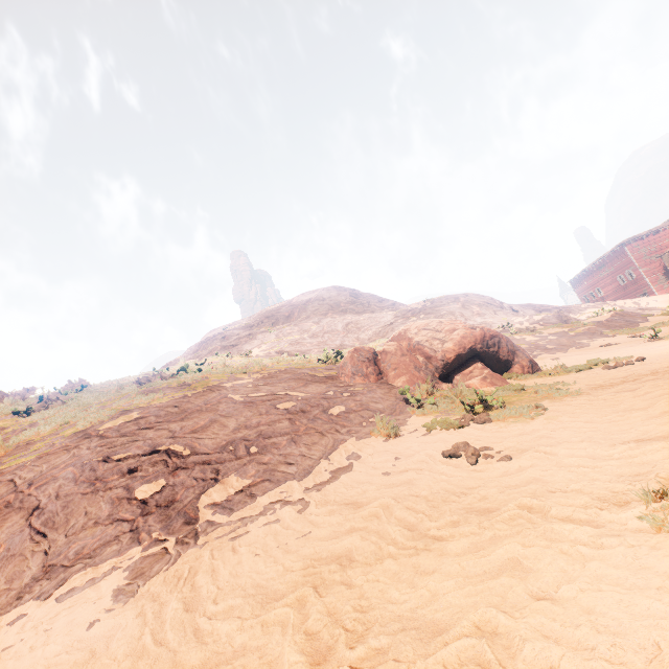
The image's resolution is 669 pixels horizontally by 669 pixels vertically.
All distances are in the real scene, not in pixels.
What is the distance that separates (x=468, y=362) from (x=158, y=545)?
810cm

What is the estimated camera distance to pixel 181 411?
7.12m

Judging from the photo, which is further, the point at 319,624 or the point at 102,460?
the point at 102,460

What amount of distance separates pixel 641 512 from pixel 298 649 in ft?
7.78

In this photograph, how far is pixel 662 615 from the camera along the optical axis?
4.74ft

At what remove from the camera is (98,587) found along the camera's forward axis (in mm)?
3398

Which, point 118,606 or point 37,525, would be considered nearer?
point 118,606

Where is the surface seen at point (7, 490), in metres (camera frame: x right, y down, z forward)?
(-4.71, 2.26, 4.83)

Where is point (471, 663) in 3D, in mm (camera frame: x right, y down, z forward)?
(640, 1531, 1558)

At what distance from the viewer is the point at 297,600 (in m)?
2.57

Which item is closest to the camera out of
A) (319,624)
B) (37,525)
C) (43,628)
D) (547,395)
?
(319,624)

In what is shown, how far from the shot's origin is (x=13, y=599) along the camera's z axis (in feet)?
11.5

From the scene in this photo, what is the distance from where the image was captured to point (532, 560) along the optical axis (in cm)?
214

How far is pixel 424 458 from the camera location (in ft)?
15.5

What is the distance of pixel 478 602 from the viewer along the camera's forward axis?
1949 millimetres

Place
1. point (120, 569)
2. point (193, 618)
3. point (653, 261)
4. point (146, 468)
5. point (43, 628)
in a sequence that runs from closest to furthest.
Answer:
1. point (193, 618)
2. point (43, 628)
3. point (120, 569)
4. point (146, 468)
5. point (653, 261)

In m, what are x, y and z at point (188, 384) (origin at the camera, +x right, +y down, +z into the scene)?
(-4.14, 1.41, 9.50)

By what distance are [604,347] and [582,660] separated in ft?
47.2

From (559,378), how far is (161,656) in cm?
875

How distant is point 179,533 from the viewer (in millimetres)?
3973

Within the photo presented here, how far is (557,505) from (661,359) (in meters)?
7.18

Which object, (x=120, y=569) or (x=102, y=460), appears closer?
(x=120, y=569)

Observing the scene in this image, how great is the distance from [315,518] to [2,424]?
1023 cm
